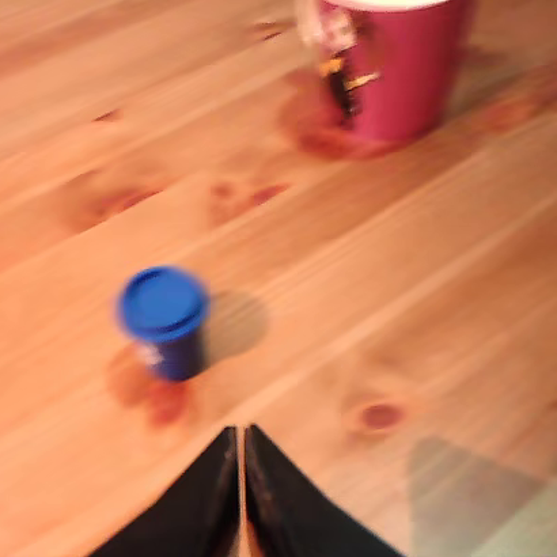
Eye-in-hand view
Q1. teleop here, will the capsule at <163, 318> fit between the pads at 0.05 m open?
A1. yes

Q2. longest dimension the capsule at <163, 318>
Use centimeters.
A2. around 4.8 cm

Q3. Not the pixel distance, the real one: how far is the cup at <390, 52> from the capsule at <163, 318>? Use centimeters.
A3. around 18.6 cm

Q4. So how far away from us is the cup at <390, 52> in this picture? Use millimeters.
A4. around 308 mm

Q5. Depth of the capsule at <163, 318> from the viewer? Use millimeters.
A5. around 233 mm

